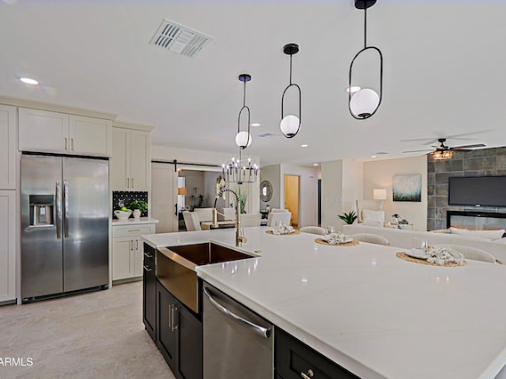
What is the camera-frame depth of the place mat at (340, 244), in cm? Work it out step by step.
Opposite edges: (314, 241), (358, 244)
True span across the line of sight ≈ 37.2 cm
Span in pixels = √((358 - 314)² + (244 - 241)²) = 44 px
Focal length ≈ 280 px
Depth = focal length × true span / span in pixels = 280 × 37.2 / 44 = 236.7 cm
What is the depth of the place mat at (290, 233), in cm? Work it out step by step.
Opposite edges: (265, 233), (299, 232)
True span across the line of sight ≈ 36.2 cm
Span in pixels = √((299 - 265)² + (233 - 232)²) = 34 px
Depth = focal length × true span / span in pixels = 280 × 36.2 / 34 = 298.1 cm
